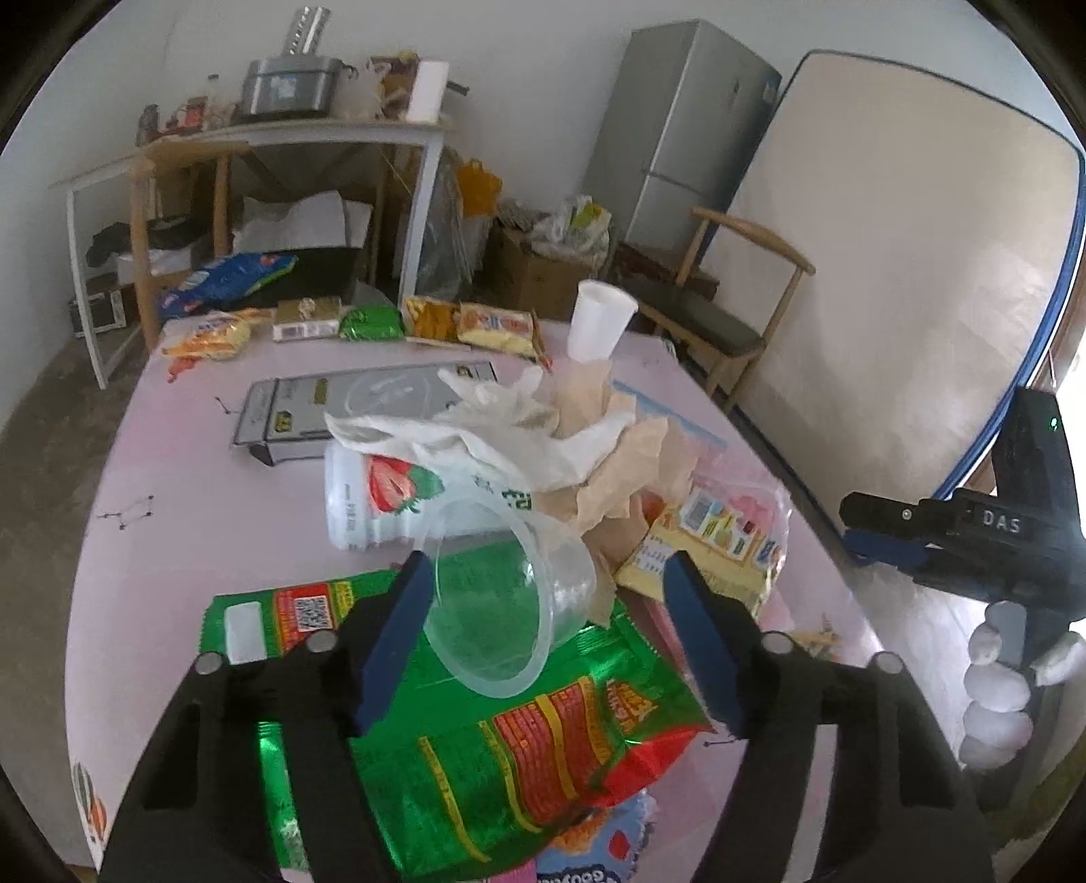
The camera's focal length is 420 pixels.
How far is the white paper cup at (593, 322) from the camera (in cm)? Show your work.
Physical size ≈ 5.9 cm
Edges: (572, 318), (624, 328)
Size in pixels = √((624 - 572)² + (328 - 318)²) = 53 px
Distance = focal length · physical size / size in pixels = 420 · 5.9 / 53 = 46.8 cm
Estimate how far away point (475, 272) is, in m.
1.712
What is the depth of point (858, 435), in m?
1.088
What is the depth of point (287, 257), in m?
0.603
